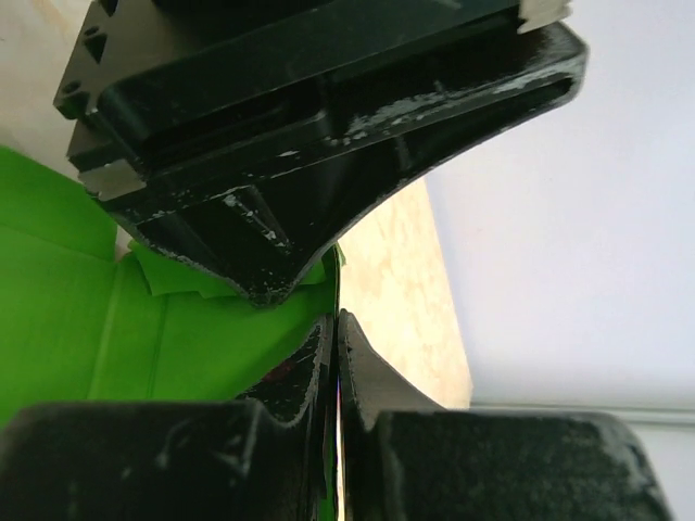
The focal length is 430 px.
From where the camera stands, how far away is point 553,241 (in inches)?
23.32

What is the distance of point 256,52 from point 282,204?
5.1 cm

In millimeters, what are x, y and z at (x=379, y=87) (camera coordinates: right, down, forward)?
(7, -36, 86)

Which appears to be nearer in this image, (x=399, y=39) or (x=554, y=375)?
(x=399, y=39)

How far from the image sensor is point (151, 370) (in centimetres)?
16.7

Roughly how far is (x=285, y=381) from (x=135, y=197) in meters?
0.048

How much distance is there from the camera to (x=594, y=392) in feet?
2.262

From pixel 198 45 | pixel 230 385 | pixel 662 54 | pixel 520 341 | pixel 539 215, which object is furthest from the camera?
pixel 520 341

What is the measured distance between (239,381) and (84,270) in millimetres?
69

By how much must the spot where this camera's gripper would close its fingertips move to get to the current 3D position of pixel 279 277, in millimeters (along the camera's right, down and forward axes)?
(-19, -16, -6)

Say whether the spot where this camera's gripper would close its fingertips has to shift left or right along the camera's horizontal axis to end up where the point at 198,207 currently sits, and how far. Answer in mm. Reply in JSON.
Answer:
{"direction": "left", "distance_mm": 35}

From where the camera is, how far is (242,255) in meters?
0.131

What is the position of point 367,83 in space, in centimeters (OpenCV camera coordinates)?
(0.4, -3.7, 8.7)

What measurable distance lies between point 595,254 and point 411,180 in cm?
57.6

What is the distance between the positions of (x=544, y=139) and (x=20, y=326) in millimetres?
560

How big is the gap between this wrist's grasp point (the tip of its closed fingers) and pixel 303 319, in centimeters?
1.9

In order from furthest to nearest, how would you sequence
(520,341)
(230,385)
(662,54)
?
(520,341) > (662,54) > (230,385)

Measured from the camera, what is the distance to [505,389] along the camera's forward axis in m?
0.756

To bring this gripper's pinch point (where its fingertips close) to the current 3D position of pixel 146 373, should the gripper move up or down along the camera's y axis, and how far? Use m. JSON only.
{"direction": "down", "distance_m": 0.023}

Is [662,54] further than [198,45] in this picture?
Yes

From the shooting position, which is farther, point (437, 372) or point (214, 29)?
point (437, 372)

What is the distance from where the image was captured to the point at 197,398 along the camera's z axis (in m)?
0.162

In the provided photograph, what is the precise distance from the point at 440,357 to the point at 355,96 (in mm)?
542

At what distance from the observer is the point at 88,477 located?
0.030 m

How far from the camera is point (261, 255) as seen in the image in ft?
0.434

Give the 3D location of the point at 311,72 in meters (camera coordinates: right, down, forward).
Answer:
(-0.006, -0.033, 0.073)

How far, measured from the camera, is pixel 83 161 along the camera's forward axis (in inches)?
2.86
